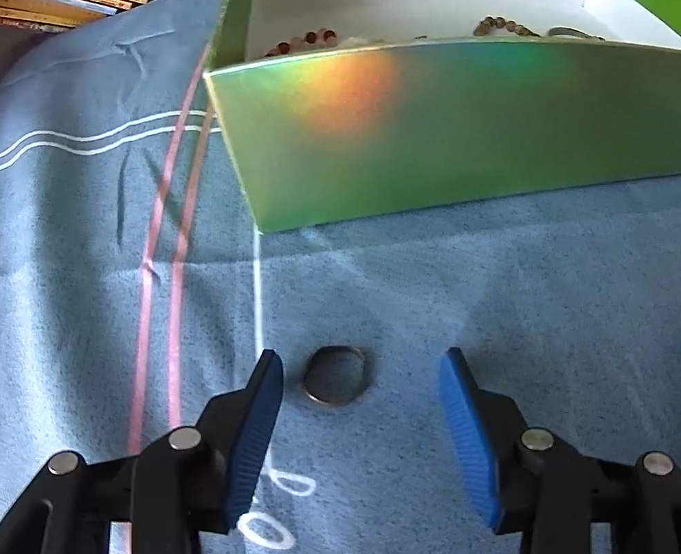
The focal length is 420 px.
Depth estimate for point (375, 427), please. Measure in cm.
About 12.1 centimeters.
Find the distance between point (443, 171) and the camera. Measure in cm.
About 14.2 centimeters.
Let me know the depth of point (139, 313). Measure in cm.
About 14.8 centimeters.
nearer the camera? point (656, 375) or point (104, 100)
Point (656, 375).
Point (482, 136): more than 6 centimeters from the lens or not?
Yes.
